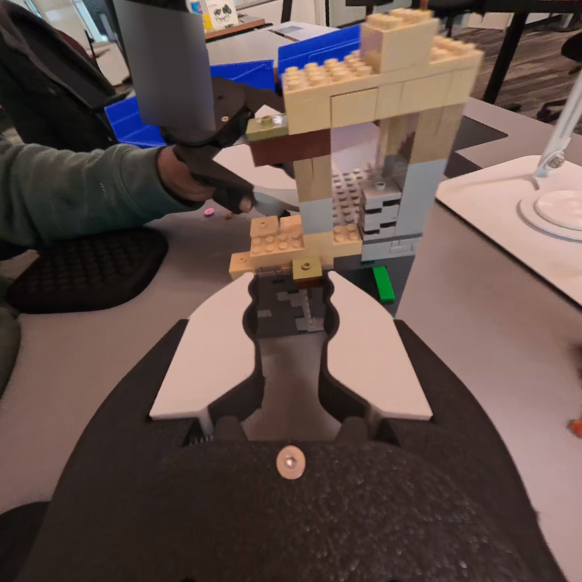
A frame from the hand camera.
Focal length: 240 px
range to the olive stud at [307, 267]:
5.4 inches.
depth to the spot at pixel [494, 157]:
13.2 inches.
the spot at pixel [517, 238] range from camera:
9.3 inches.
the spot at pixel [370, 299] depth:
4.1 inches.
